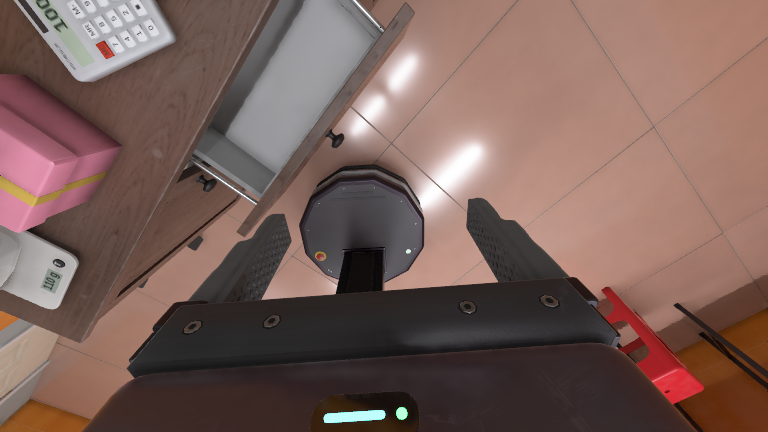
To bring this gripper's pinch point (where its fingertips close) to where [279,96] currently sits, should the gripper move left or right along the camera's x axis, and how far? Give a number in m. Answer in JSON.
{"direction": "left", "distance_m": 0.221}

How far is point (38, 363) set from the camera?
1743 millimetres

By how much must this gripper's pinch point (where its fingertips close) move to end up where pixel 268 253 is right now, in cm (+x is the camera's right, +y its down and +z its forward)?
(-5.4, 1.6, -2.9)

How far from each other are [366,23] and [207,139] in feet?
1.29

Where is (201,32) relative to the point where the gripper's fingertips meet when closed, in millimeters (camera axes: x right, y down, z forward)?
(-227, -235, 177)

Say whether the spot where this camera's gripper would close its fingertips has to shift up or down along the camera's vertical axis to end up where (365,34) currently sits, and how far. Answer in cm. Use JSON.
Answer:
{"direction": "up", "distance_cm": 36.0}

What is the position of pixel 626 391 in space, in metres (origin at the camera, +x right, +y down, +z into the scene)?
(0.043, 0.031, 0.048)

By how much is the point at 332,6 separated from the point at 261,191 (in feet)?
1.26

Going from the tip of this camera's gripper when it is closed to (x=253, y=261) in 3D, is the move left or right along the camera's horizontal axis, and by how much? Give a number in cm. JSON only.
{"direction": "left", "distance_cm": 5.4}

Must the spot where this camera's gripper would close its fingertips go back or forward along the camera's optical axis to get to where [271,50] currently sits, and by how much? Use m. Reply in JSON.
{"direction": "forward", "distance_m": 0.378}

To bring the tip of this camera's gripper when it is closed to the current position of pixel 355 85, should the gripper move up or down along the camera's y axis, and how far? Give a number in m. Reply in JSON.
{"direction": "up", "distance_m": 0.191}

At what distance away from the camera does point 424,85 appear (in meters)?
1.09

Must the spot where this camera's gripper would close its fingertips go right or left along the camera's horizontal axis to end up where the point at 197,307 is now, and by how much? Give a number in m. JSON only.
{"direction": "left", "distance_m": 0.049}

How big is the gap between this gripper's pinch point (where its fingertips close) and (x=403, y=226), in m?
0.93

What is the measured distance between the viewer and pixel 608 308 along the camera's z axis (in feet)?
5.39

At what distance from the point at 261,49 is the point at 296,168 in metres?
0.29

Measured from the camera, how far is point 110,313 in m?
1.65

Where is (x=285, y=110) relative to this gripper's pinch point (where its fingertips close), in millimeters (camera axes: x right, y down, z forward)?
(-212, -235, 429)

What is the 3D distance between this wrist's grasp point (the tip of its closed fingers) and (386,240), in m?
0.95

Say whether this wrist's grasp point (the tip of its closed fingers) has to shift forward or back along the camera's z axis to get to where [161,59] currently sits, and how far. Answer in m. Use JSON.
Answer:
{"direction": "forward", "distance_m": 0.190}
